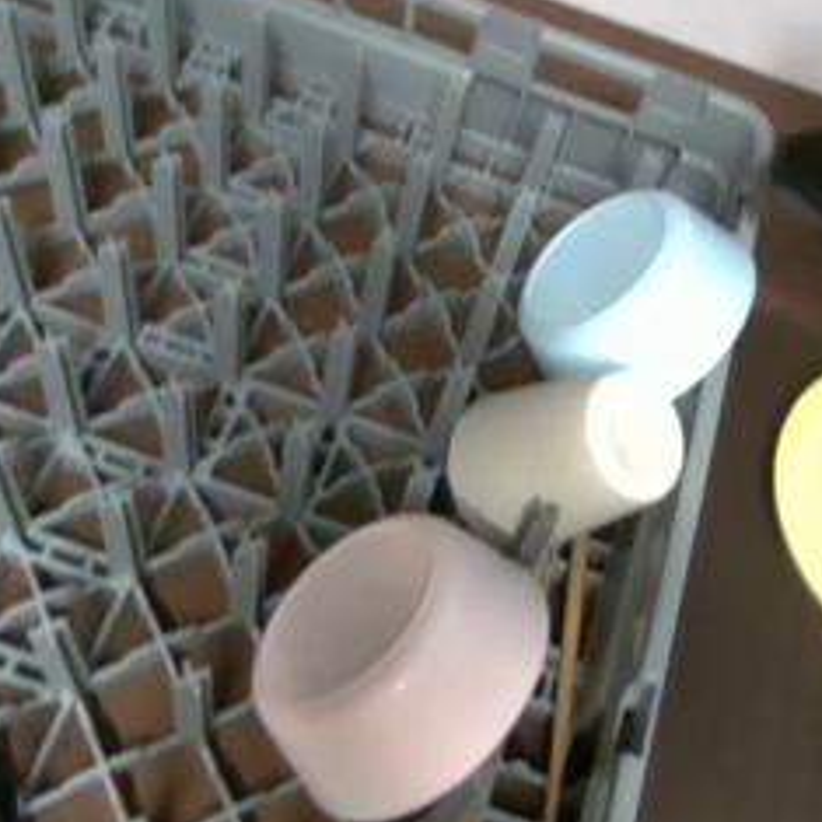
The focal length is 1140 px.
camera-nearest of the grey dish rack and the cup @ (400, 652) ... the cup
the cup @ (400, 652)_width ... 4.2 inches
